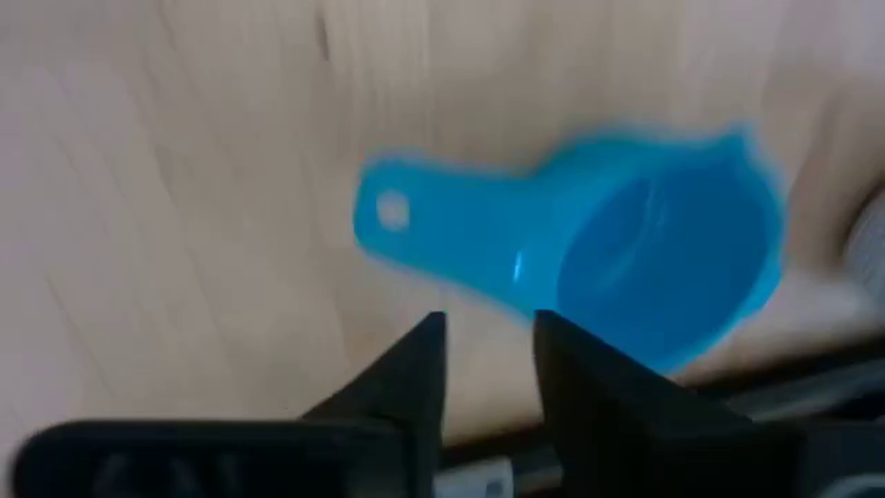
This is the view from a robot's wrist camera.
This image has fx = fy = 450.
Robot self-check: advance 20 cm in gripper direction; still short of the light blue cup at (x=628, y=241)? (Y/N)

N

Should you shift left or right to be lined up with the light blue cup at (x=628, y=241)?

right

